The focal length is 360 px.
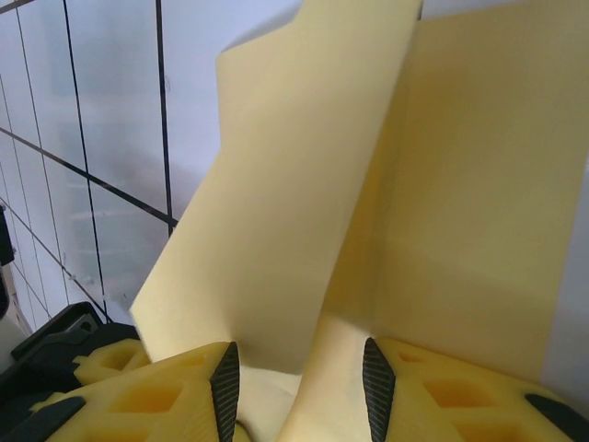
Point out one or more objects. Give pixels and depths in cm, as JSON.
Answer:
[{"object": "paper", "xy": [276, 184], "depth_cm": 9.5}]

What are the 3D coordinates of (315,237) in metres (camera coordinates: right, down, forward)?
(0.005, 0.003, 0.093)

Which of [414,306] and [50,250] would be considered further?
[50,250]

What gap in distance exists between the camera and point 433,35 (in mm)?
68

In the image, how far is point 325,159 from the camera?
8.7cm

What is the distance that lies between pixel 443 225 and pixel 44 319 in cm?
51.6

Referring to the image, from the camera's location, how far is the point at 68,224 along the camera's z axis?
0.275 metres

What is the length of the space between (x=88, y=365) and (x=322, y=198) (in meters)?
0.104

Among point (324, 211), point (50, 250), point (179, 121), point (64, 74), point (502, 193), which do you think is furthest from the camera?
point (50, 250)

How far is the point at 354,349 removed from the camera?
3.88 inches

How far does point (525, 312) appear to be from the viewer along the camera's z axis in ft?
0.221

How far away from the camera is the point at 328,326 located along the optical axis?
0.341 feet

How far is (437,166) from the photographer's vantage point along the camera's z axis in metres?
0.073

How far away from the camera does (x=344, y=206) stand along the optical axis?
8.8 cm

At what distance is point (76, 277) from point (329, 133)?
28.3cm

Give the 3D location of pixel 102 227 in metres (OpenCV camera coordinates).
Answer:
(-0.117, 0.002, 0.221)

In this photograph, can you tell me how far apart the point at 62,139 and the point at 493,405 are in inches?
10.82

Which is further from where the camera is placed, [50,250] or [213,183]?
[50,250]
